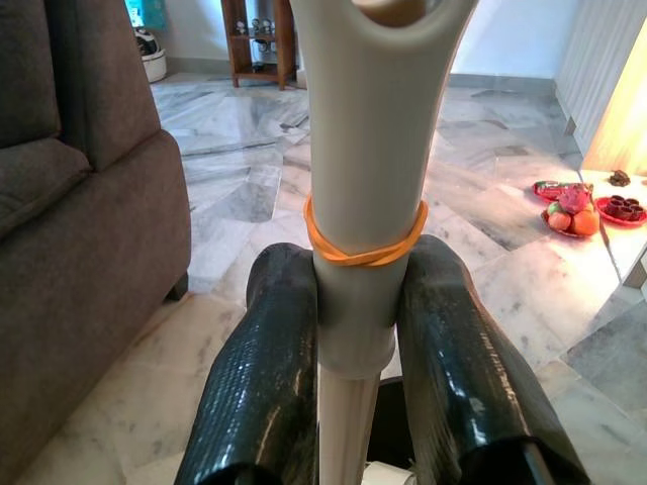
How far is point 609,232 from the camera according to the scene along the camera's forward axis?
4.227 ft

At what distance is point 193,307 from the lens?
109.1cm

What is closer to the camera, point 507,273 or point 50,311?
point 50,311

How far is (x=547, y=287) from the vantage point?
1121mm

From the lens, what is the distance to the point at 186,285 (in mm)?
1125

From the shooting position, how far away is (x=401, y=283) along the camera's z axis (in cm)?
8.9

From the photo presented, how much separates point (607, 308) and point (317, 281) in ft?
4.001

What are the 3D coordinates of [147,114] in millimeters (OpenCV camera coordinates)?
(-364, -254, 833)

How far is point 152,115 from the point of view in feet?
2.776

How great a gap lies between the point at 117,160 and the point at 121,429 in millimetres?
546

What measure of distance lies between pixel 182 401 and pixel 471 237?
0.942 m

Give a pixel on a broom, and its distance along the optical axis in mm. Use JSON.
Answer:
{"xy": [354, 202], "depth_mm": 69}

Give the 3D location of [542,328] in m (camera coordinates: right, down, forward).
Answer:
(0.528, 0.217, 1.010)

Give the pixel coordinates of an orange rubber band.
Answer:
(365, 259)

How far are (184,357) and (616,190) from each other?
1.514 metres

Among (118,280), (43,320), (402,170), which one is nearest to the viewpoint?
(402,170)

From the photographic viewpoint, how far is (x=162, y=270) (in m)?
0.929

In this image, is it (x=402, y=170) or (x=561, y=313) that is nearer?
(x=402, y=170)

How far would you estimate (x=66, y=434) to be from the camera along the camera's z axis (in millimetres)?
845
